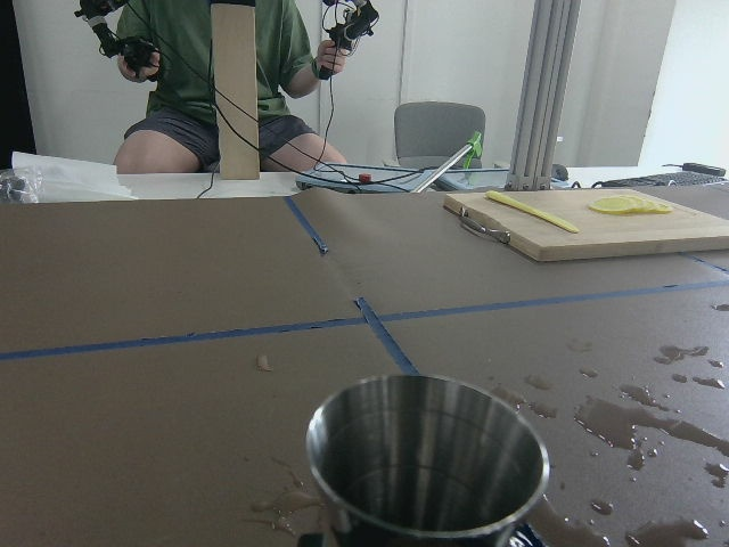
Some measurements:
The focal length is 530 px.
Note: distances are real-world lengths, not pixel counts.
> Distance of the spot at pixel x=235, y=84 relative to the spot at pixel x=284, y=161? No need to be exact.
0.3 m
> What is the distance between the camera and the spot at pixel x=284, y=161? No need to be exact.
1.6 m
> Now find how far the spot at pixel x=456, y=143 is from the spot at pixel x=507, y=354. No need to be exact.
2.2 m
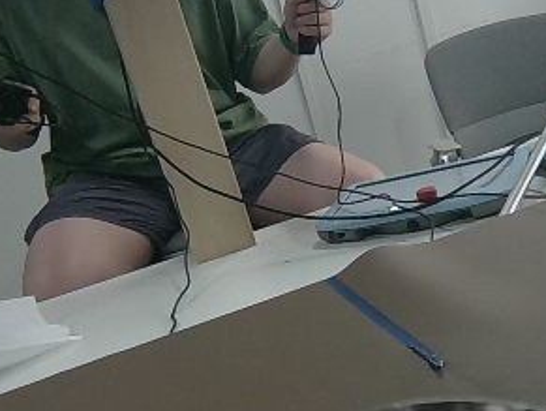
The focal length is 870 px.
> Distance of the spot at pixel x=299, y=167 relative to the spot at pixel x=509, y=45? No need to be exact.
1.1 m
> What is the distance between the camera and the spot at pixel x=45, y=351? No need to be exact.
1.1 m
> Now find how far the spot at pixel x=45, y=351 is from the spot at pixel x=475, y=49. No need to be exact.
1.7 m
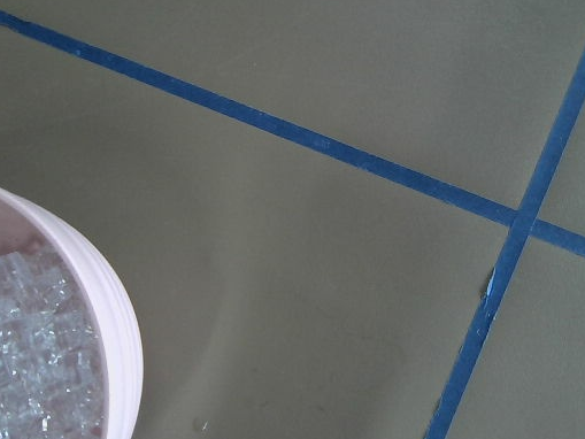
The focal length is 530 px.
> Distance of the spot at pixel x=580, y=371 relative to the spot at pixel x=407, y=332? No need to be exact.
0.1 m
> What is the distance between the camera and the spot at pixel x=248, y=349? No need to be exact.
0.3 m
